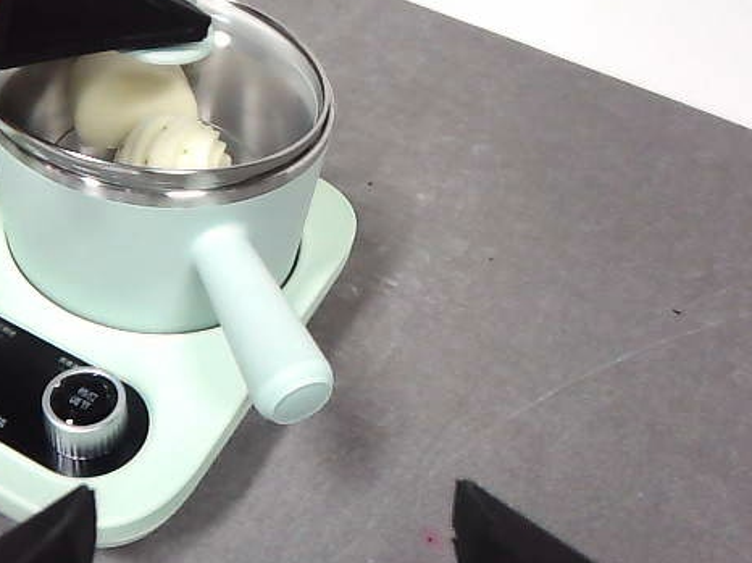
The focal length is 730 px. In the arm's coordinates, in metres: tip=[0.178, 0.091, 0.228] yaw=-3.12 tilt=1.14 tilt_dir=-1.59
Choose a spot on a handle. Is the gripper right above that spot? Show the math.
Handle: at (288, 375)
Going straight down, the gripper lands: below the picture
Offset right in the picture ≈ 0.012 m
Offset up in the picture ≈ 0.103 m
Picture right, in the arm's axes = (cos(yaw), sin(yaw)) = (cos(-3.12), sin(-3.12)) = (-1.000, -0.022)
Picture up, in the arm's axes = (-sin(yaw), cos(yaw)) = (0.022, -1.000)
Move = offset right × picture right + offset up × picture up = 0.012 × (-1.000, -0.022) + 0.103 × (0.022, -1.000) = (-0.010, -0.103) m
New position = tip + move = (0.178, 0.091) + (-0.010, -0.103) = (0.168, -0.012) m
Length of the move = √((-0.010)² + (-0.103)²) = 0.103 m
Lined up (within 0.02 m)? 0.103 ≥ 0.02, so no
